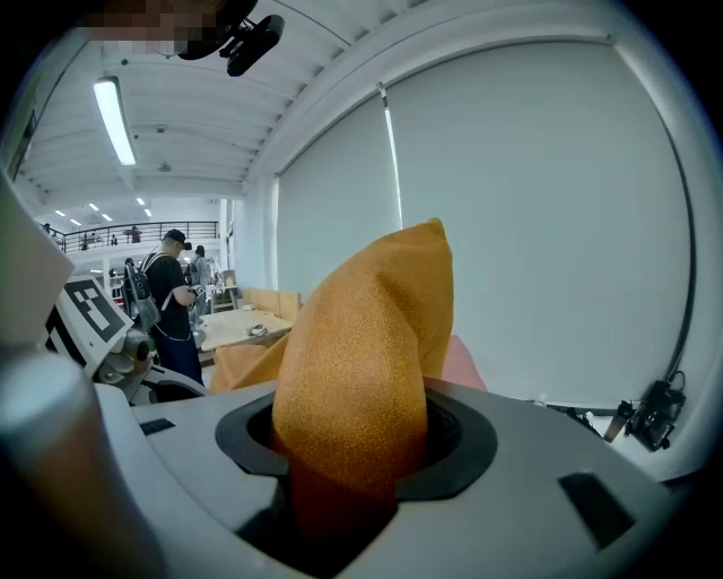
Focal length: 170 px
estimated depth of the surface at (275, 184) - 6.2 feet
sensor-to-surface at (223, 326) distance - 4.2 feet
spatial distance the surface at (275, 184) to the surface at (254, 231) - 2.2 feet
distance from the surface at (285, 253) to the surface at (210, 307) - 5.9 feet
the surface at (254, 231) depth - 6.7 feet
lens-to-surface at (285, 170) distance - 5.7 feet
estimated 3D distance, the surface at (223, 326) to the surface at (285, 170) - 6.1 feet
